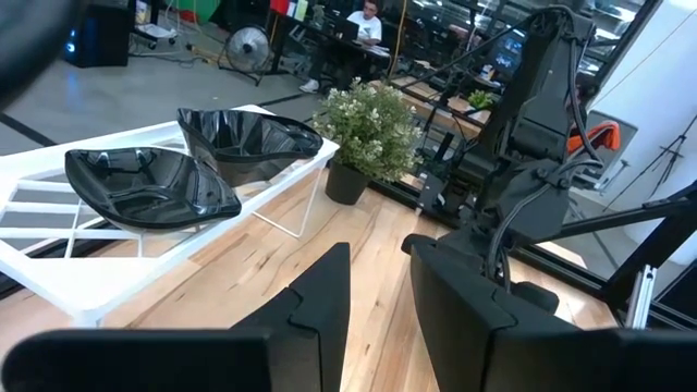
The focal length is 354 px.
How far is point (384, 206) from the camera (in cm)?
73.3
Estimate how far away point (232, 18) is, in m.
4.54
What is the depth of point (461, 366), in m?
0.07
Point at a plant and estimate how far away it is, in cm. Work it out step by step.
Location: (369, 130)
Endpoints: (345, 91), (402, 177)
Size in pixels = sqrt((402 - 345)**2 + (177 - 91)**2) = 103 px
Real size ~ 17.5 cm
Distance from the camera = focal length * real size / size in pixels = 354 * 17.5 / 103 = 60.1 cm
